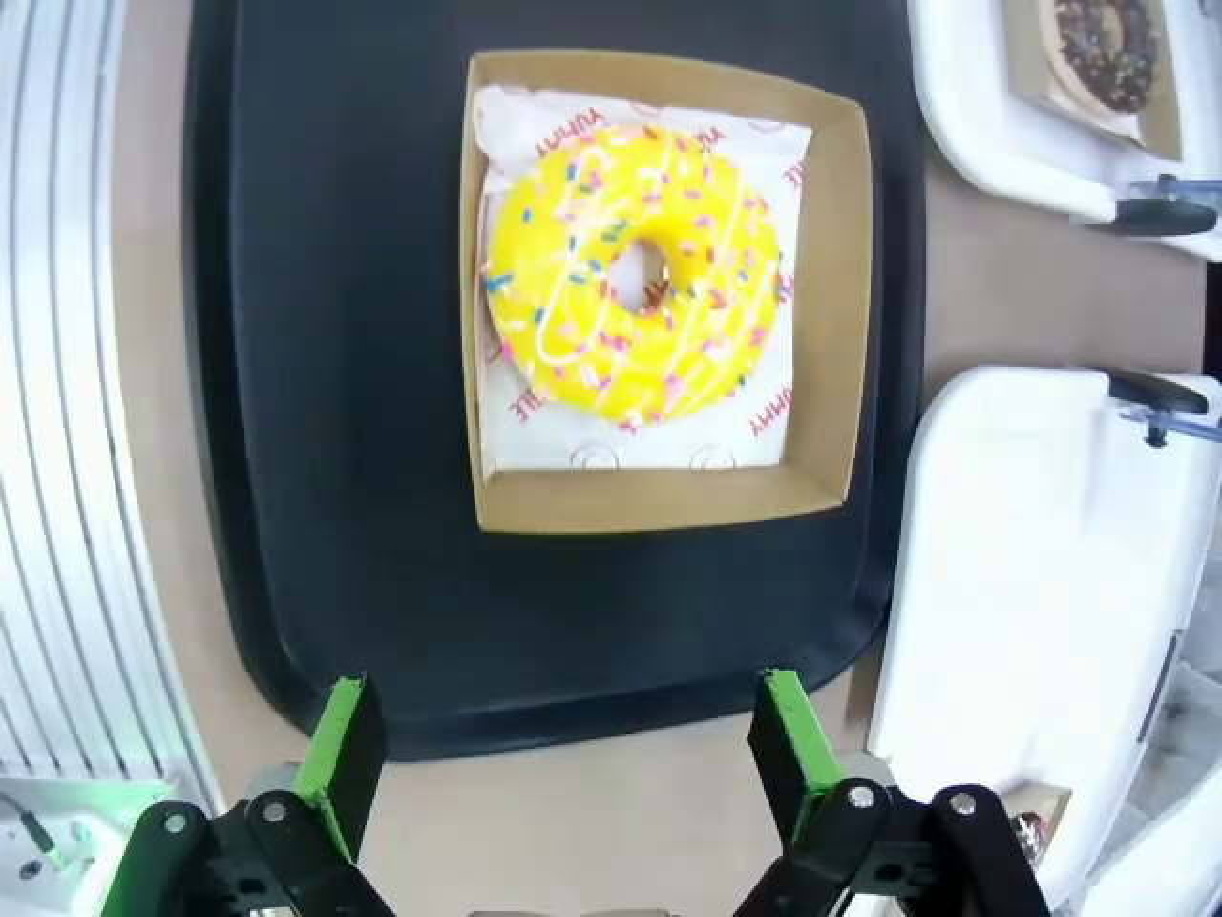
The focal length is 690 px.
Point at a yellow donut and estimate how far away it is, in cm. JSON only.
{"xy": [625, 186], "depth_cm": 18.5}
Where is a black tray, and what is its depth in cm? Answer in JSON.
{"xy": [499, 640], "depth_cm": 25.5}
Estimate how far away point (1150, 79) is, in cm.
23.8
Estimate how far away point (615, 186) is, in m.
0.184
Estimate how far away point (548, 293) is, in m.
0.192
